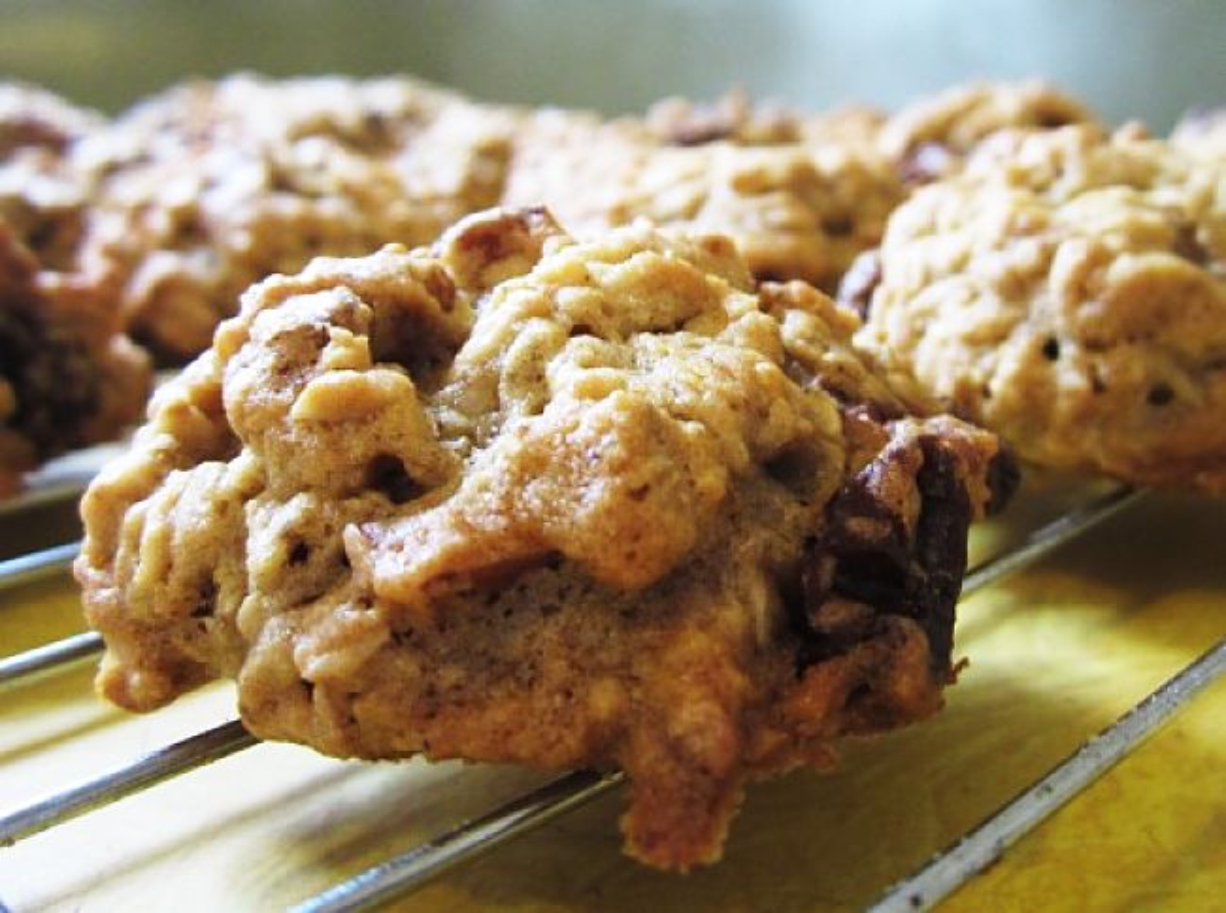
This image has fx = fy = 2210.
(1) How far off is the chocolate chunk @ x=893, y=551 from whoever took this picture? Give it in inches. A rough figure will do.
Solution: It's 6 inches away.
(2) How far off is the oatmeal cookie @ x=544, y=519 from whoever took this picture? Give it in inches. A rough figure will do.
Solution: It's 5 inches away.
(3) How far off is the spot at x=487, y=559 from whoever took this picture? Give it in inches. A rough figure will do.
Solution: It's 5 inches away.
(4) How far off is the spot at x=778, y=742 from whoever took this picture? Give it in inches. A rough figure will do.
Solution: It's 5 inches away.
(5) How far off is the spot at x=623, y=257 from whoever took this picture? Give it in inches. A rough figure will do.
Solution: It's 6 inches away.
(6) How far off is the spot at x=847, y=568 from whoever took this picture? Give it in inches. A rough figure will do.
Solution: It's 6 inches away.
